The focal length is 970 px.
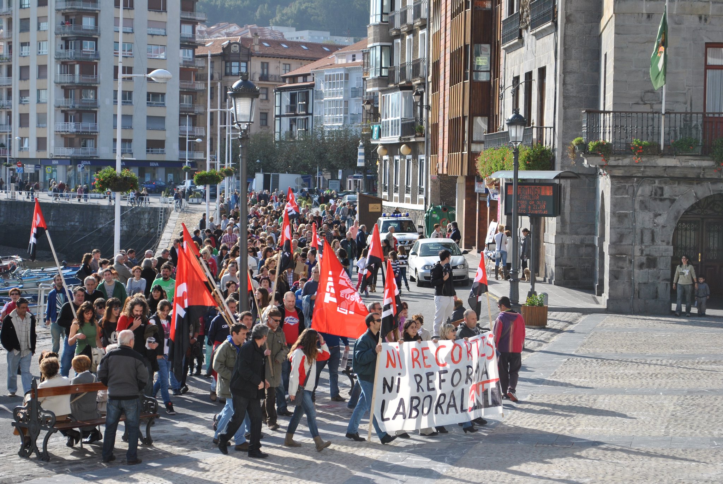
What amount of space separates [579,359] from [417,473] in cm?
771

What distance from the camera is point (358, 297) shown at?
1344cm

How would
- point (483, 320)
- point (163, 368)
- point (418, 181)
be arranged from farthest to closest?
1. point (418, 181)
2. point (483, 320)
3. point (163, 368)

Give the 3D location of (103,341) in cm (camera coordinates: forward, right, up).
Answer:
(1331, -353, -135)

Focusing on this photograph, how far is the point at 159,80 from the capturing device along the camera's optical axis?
27469 mm

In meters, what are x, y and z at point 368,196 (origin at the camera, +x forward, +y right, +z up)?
(41.59, 0.29, 1.95)

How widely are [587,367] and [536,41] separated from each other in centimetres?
1738

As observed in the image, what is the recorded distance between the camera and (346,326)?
13289 millimetres

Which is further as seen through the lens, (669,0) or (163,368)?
(669,0)

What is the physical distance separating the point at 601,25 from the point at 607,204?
245 inches

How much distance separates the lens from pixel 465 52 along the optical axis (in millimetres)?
42625

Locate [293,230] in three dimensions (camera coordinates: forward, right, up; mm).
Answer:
(34281, -2380, 392)

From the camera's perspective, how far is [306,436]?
474 inches

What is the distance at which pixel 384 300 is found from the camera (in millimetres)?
12469

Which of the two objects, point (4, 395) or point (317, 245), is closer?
point (4, 395)

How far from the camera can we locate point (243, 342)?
11297 mm

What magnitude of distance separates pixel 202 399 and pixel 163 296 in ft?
5.97

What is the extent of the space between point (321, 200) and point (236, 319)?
45.4m

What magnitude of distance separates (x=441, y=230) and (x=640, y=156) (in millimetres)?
12301

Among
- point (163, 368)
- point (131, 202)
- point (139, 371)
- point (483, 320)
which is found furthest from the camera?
point (131, 202)

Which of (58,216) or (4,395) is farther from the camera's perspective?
(58,216)

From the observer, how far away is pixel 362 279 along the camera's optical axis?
25.7 meters

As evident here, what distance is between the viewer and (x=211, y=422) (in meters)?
12.7
